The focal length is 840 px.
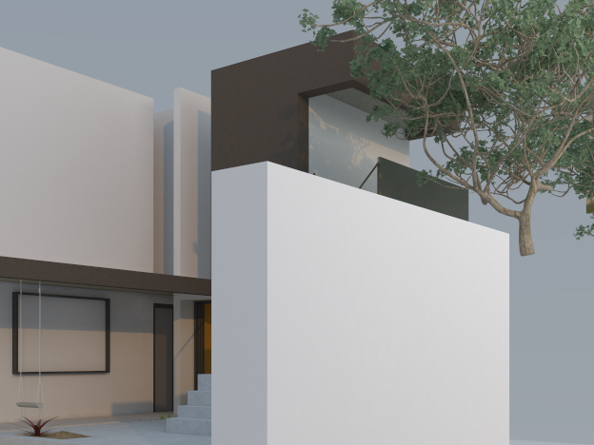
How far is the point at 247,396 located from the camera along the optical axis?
553cm

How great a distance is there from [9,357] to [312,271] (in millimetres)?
8167

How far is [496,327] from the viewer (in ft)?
28.4

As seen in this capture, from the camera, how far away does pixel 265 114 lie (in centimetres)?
1372

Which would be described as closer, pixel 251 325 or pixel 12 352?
pixel 251 325

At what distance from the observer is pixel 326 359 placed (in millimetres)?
6057

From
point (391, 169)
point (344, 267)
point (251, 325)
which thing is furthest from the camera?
point (391, 169)

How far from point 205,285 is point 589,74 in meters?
6.40

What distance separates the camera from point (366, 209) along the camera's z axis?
670cm

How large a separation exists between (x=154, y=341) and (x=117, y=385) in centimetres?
124

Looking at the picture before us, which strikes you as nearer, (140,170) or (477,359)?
(477,359)

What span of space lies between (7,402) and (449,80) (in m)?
7.86

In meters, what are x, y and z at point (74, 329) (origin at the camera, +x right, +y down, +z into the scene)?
(-3.69, 1.75, 13.68)

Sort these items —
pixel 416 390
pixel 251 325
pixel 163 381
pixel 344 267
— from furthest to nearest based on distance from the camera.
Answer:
pixel 163 381 → pixel 416 390 → pixel 344 267 → pixel 251 325

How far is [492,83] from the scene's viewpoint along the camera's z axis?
9.89 meters

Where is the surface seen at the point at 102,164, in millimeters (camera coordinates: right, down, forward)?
(-3366, -1016, 14654)

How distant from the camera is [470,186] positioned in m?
11.2

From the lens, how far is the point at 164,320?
15.6 m

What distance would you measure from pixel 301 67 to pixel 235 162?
180 centimetres

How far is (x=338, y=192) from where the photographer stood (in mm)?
6380

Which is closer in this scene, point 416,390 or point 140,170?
point 416,390

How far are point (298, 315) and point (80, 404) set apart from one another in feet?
29.2

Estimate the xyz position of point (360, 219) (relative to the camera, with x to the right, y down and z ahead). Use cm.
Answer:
(48, -2, 661)
